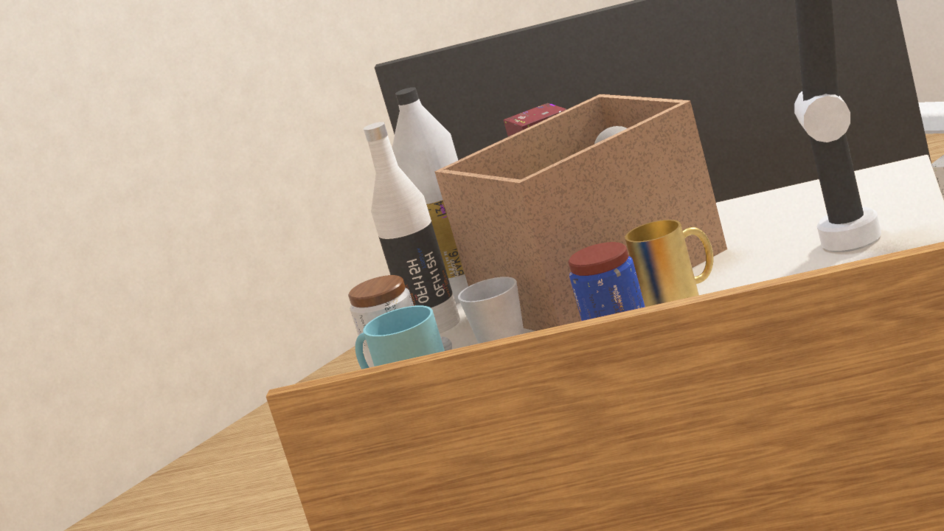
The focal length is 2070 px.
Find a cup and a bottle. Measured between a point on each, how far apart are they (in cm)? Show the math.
Cup: pixel (493, 308), depth ≈ 266.6 cm
Bottle: pixel (408, 232), depth ≈ 282.4 cm
Difference across the image ≈ 15.1 cm
Depth difference = 282.4 − 266.6 = 15.8 cm
Distance = √(difference across the image² + depth difference²) = √(15.1² + 15.8²) = 21.9 cm
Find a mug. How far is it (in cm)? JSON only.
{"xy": [666, 261], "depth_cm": 265.0}
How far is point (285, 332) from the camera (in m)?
5.59
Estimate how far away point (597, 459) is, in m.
2.32
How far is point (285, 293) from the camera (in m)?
5.58
